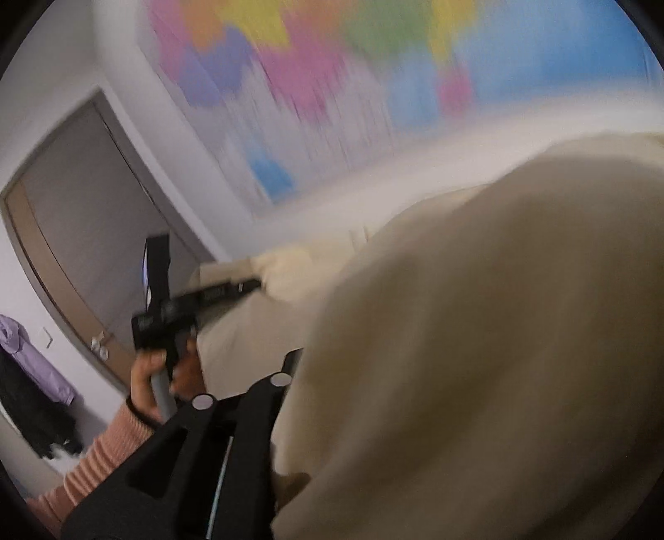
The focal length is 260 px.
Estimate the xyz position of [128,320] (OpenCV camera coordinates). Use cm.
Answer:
(-112.7, 27.2, 105.6)

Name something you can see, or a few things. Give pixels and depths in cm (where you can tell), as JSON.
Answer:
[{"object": "colourful wall map", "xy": [332, 62], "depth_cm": 16.8}, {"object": "cream garment", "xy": [477, 353]}, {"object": "pink ribbed sleeve", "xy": [104, 452]}, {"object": "purple garment", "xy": [24, 353]}]

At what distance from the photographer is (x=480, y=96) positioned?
12.7 centimetres

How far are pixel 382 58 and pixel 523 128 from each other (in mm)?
118

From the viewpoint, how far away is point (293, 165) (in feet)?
1.121

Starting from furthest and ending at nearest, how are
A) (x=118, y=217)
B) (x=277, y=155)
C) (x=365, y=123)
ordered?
(x=118, y=217) → (x=277, y=155) → (x=365, y=123)

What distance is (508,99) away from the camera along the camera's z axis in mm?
114

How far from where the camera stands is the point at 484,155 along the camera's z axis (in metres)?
0.168

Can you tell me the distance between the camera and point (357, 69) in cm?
16.4

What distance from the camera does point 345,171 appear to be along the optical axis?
29.5cm

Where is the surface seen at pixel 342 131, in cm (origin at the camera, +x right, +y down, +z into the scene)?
(1.0, -14.5, 23.9)

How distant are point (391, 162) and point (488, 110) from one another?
12.0 cm

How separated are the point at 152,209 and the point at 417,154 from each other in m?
1.379

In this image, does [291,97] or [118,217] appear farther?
[118,217]

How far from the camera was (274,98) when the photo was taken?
0.243 m

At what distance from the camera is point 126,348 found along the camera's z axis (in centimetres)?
105.2

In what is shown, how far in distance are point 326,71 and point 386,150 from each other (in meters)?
0.098
